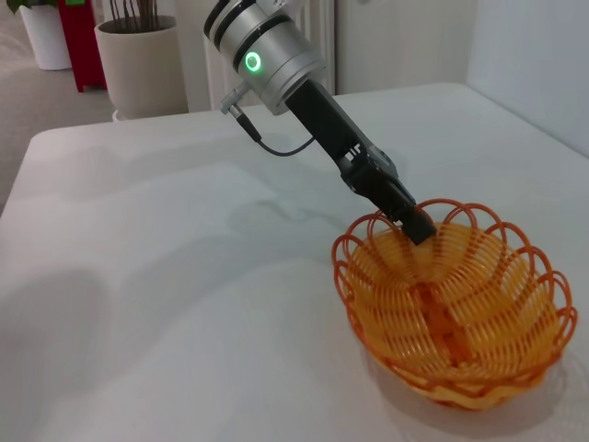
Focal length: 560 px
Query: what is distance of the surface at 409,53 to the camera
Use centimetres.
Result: 107.2 centimetres.
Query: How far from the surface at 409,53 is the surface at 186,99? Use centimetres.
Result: 102.3 centimetres.
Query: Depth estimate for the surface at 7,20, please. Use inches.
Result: 136.3 inches.
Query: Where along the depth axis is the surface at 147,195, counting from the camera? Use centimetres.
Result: 55.0 centimetres.
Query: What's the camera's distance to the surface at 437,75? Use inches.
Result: 37.5 inches.
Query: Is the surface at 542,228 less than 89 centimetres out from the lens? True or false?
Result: True.
